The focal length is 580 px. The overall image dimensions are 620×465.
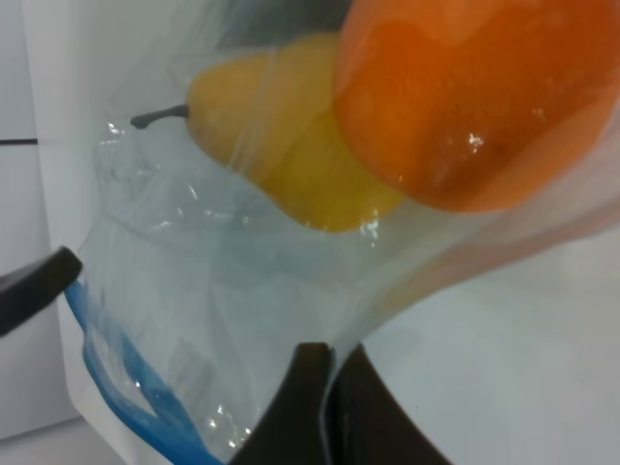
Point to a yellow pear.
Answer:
[292, 145]

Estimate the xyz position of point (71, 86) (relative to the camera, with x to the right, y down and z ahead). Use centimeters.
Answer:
(-18.8, -11.9, 46.9)

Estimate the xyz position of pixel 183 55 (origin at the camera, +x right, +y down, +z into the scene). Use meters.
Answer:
(-0.069, -0.101, 0.328)

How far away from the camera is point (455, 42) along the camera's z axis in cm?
13.9

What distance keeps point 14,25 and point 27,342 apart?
334mm

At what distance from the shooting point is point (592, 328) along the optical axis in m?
0.175

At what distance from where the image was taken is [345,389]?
0.314 feet

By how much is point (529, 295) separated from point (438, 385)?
2.20 inches

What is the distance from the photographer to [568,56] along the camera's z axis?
12.8 centimetres

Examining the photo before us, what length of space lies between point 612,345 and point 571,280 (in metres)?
0.022

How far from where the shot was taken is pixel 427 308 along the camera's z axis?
8.81 inches

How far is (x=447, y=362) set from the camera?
0.221 meters

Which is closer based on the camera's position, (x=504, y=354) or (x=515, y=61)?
(x=515, y=61)

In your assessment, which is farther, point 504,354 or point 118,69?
point 118,69

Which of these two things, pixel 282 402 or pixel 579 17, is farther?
pixel 579 17

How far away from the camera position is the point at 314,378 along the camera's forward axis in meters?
0.099

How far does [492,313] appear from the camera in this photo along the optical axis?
0.203 meters

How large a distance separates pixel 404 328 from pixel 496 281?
4.9cm
